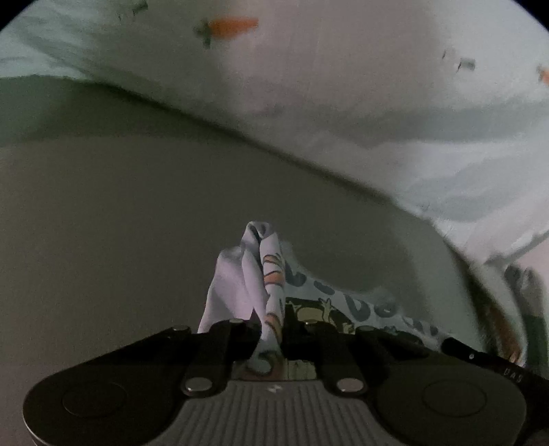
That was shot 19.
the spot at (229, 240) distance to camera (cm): 26.9
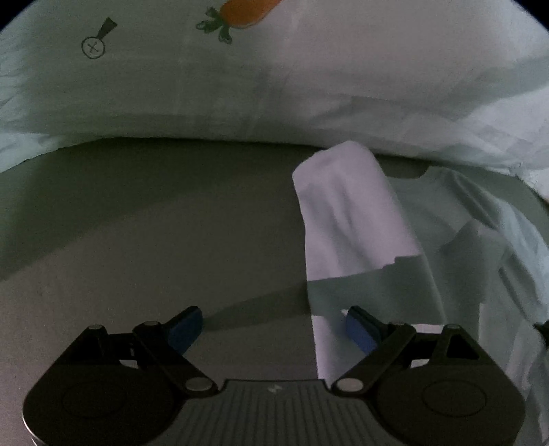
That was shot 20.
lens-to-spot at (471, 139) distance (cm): 26.2
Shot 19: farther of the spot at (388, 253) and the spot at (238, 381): spot at (388, 253)
